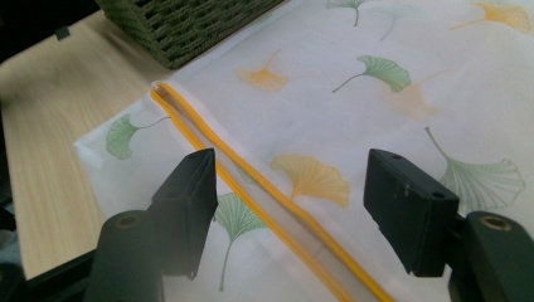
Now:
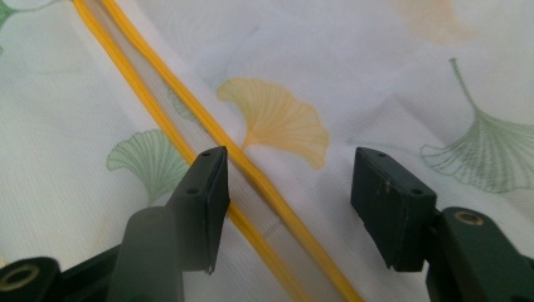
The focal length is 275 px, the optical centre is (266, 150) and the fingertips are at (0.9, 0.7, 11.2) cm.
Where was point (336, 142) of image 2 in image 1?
[355, 189]
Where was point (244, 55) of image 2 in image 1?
[283, 140]
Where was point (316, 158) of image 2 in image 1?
[342, 200]
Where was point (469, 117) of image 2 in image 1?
[444, 163]
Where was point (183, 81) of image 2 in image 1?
[246, 160]
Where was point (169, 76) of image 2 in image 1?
[236, 158]
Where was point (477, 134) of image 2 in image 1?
[452, 174]
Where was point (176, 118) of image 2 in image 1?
[244, 184]
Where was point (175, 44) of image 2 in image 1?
[236, 137]
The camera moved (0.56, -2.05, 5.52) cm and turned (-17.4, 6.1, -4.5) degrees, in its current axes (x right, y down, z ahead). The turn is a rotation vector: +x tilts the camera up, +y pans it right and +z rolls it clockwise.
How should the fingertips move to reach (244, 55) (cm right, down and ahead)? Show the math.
Same point in image 1: (283, 140)
Lens distortion: small
Corrected for the turn = (283, 140) rotated by (17.4, -6.1, 4.5) degrees = (258, 53)
Shift in x = 258 − 244 = 14 px
Pixels from centre = 258 − 266 = -8 px
Depth = (focal length × move right − pixels from centre × move ahead) ÷ shift = (275 × 0.56 − (-8) × 5.52) ÷ 14 = (154 − (-44.16)) ÷ 14 = 198.16 ÷ 14 = 14.2 cm
Right of the camera = (x − centre x) × depth ÷ focal length = (244 − 266) × 14.2 ÷ 275 = -1.1 cm
Down from the camera = (y − centre y) × depth ÷ focal length = (55 − 150) × 14.2 ÷ 275 = -4.9 cm
From the fingertips = (right, down, depth) − fingertips = (-1.1, -4.9, 14.2) − (0.9, 0.7, 11.2) = (-2.0, -5.6, 3.0) cm
Is that point where the fingertips would close? no
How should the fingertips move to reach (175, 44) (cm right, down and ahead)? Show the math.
Same point in image 1: (236, 137)
Lens distortion: small
Corrected for the turn = (236, 137) rotated by (17.4, -6.1, 4.5) degrees = (207, 44)
Shift in x = 207 − 175 = 32 px
Pixels from centre = 207 − 266 = -59 px
Depth = (focal length × move right − pixels from centre × move ahead) ÷ shift = (275 × 0.56 − (-59) × 5.52) ÷ 32 = (154 − (-325.68)) ÷ 32 = 479.68 ÷ 32 = 15.0 cm
Right of the camera = (x − centre x) × depth ÷ focal length = (175 − 266) × 15.0 ÷ 275 = -5.0 cm
Down from the camera = (y − centre y) × depth ÷ focal length = (44 − 150) × 15.0 ÷ 275 = -5.8 cm
From the fingertips = (right, down, depth) − fingertips = (-5.0, -5.8, 15.0) − (0.9, 0.7, 11.2) = (-5.9, -6.5, 3.8) cm
Is that point where the fingertips would close? no
